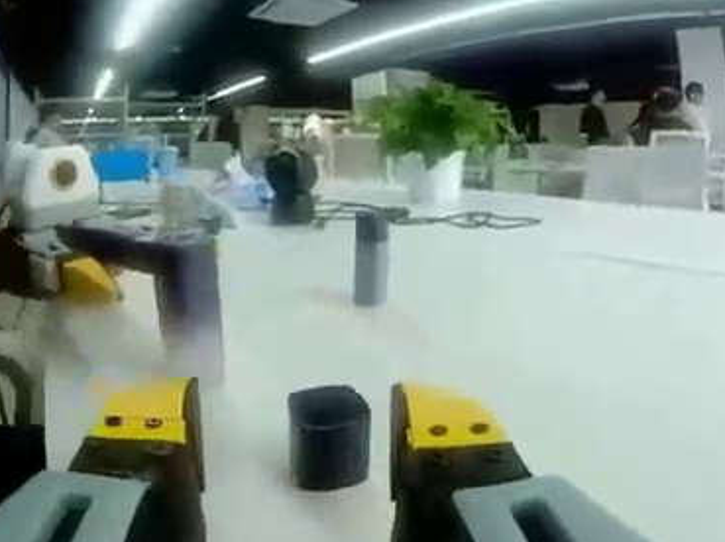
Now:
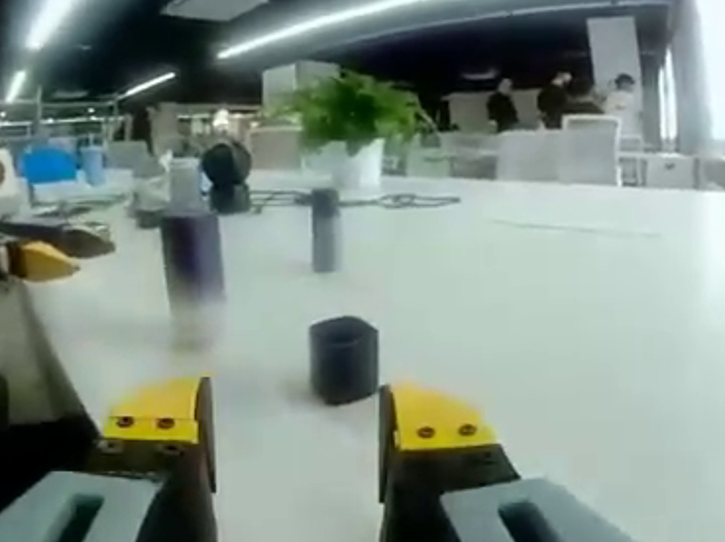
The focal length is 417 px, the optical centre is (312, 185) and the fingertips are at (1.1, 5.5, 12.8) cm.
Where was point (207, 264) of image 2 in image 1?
[196, 291]
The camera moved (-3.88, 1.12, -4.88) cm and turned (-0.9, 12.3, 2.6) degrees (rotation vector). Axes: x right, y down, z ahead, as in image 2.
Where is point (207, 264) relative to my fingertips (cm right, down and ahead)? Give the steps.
In image 1: (196, 291)
Lens distortion: small
With the camera's turn undone = (196, 291) rotated by (0.9, -12.3, -2.6) degrees = (98, 301)
Shift in x = 98 - 207 = -109 px
Pixels from centre = 98 - 312 = -214 px
Depth = (focal length * move right - pixels from centre * move ahead) / shift = (417 * (-3.88) - (-214) * (-4.88)) / (-109) = (-1617.96 - 1044.32) / (-109) = -2662.28 / (-109) = 24.4 cm
Right of the camera ≈ -6.3 cm
Down from the camera ≈ 4.8 cm
From the fingertips = (right, down, depth) - fingertips = (-6.3, 4.8, 24.4) - (1.1, 5.5, 12.8) = (-7.4, -0.7, 11.6) cm
Between the fingers? no
